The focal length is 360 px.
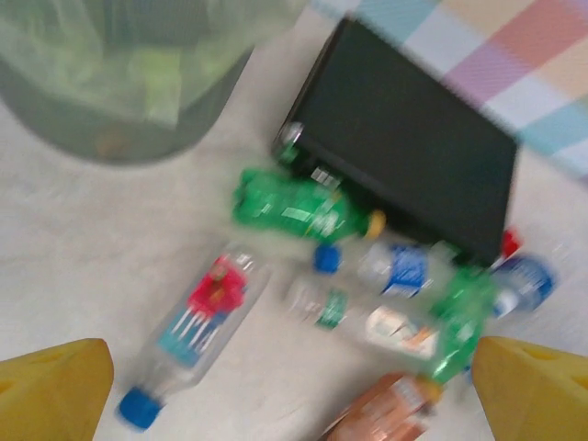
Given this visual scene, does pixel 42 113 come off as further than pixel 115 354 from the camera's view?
No

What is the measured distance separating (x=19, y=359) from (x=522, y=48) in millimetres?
625

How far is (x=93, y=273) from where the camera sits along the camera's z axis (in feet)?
1.041

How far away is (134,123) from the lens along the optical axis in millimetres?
266

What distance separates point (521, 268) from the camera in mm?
453

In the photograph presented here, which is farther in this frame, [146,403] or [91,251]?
[91,251]

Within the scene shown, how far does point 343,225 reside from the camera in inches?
14.45

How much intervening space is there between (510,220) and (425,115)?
237 mm

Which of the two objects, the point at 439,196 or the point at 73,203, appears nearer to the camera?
the point at 73,203

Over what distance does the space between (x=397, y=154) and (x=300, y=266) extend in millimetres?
164

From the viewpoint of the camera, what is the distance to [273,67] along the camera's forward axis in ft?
1.462

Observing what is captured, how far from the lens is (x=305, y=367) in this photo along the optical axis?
0.368m

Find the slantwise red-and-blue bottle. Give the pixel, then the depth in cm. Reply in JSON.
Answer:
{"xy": [207, 317], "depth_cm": 29.4}

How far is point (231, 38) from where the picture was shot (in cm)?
19.4

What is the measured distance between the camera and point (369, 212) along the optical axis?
1.310ft

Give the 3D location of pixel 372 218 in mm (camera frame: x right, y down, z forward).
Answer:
(90, -4, 390)

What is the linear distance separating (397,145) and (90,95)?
0.312 meters

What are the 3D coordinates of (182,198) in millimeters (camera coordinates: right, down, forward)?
(-107, -23, 364)
